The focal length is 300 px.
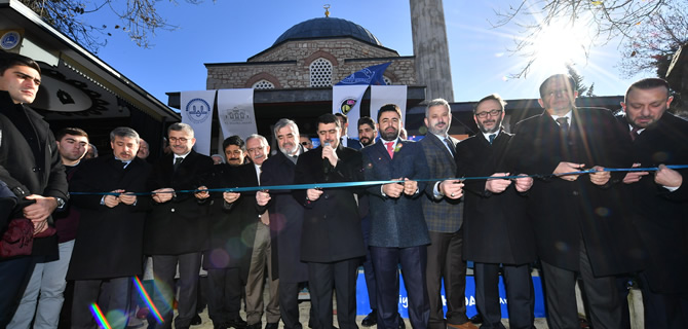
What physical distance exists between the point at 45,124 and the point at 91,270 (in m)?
1.36

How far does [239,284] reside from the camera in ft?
11.2

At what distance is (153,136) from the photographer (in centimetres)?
867

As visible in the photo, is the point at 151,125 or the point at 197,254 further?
the point at 151,125

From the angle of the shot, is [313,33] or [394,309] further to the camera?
[313,33]

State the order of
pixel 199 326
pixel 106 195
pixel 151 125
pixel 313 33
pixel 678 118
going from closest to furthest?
pixel 678 118, pixel 106 195, pixel 199 326, pixel 151 125, pixel 313 33

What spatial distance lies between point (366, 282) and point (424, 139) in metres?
1.75

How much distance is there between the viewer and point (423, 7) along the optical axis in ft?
34.3

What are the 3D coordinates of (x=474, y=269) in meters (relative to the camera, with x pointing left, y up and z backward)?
(-1.24, -1.00, -2.85)

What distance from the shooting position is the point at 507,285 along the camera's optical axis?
262 centimetres

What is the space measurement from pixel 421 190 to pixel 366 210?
83cm

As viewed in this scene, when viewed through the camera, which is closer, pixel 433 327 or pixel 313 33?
pixel 433 327

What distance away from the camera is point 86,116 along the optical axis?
930 cm

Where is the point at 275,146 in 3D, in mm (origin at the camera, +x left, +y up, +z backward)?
(2608, 686, -11477)

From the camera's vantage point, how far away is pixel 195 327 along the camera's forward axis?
3.54 metres

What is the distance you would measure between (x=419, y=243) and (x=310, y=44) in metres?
19.2

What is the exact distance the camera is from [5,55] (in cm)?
220

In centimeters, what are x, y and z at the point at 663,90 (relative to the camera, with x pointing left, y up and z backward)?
(-250, 57, -235)

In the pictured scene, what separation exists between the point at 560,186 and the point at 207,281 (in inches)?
139

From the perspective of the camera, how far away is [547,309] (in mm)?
2416

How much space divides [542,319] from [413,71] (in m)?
15.9

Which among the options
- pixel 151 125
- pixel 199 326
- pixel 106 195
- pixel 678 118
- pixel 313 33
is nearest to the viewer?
pixel 678 118

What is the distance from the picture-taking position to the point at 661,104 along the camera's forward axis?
7.74 feet
